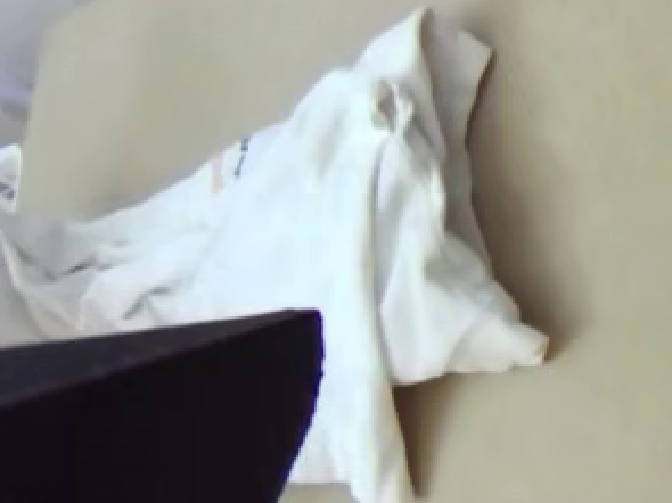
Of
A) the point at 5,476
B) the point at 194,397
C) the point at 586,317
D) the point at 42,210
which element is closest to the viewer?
the point at 5,476

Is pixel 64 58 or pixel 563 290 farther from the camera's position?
pixel 64 58

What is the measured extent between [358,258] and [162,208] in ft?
0.70

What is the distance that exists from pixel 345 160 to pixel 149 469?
318 millimetres

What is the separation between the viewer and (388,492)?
0.38 metres

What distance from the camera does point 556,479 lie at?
327 mm

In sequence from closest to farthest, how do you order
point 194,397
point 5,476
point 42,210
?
point 5,476 < point 194,397 < point 42,210

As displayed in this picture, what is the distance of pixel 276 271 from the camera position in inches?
16.35

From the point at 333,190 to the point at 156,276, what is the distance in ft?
0.59

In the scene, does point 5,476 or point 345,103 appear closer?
point 5,476

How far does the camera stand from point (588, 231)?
0.33 meters

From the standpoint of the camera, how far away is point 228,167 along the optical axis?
486mm

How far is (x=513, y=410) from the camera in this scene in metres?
0.35

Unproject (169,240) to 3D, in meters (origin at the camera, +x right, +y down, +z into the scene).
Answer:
(-0.111, -0.005, 0.514)

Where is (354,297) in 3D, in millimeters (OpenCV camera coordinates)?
(8, 22, 375)

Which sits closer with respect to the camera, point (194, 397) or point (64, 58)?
point (194, 397)

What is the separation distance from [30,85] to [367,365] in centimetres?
107.0

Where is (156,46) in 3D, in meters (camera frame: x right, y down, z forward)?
(-0.162, -0.167, 0.651)

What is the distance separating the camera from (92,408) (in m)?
0.07

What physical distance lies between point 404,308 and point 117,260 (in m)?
0.27

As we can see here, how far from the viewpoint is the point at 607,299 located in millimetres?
318

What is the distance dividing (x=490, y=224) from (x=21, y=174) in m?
0.67

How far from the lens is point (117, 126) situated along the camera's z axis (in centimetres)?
68.1
